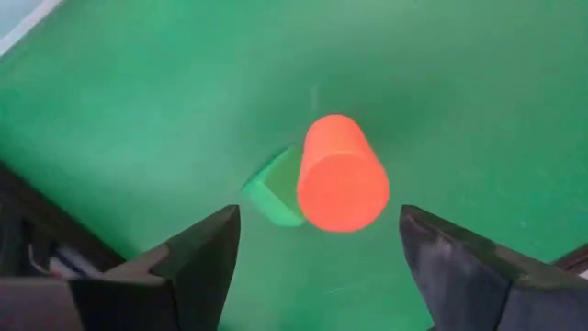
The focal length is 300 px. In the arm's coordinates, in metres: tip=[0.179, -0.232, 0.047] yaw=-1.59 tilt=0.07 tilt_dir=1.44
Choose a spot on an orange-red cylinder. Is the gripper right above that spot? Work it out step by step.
Orange-red cylinder: pixel (342, 173)
Going straight down, the gripper lands at: (323, 219)
Gap right in the picture ~ 0.006 m
Gap up in the picture ~ 0.019 m
Picture right, in the arm's axes = (cos(yaw), sin(yaw)) = (cos(-1.59), sin(-1.59)) = (-0.019, -1.000)
Picture up, in the arm's axes = (-sin(yaw), cos(yaw)) = (1.000, -0.019)
Move = gap right * picture right + gap up * picture up = 0.006 * (-0.019, -1.000) + 0.019 * (1.000, -0.019) = (0.019, -0.006) m
New position = tip + move = (0.179, -0.232) + (0.019, -0.006) = (0.198, -0.238) m
Length of the move = sqrt(0.019**2 + (-0.006)**2) = 0.01992 m
Lined up (within 0.02 m)? 0.01992 < 0.02, so yes
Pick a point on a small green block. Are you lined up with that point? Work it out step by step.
Small green block: pixel (274, 188)
Going straight down, the gripper lands at: (323, 219)
Gap right in the picture ~ -0.026 m
Gap up in the picture ~ -0.010 m, after correcting for the viewing angle (in raw pixels, the point is above the landing spot)
Picture right, in the arm's axes = (cos(yaw), sin(yaw)) = (cos(-1.59), sin(-1.59)) = (-0.019, -1.000)
Picture up, in the arm's axes = (-sin(yaw), cos(yaw)) = (1.000, -0.019)
Move = gap right * picture right + gap up * picture up = -0.026 * (-0.019, -1.000) + (-0.010) * (1.000, -0.019) = (-0.010, 0.026) m
New position = tip + move = (0.179, -0.232) + (-0.010, 0.026) = (0.169, -0.206) m
Length of the move = sqrt((-0.010)**2 + 0.026**2) = 0.028 m
Lined up (within 0.02 m)? 0.028 >= 0.02, so no
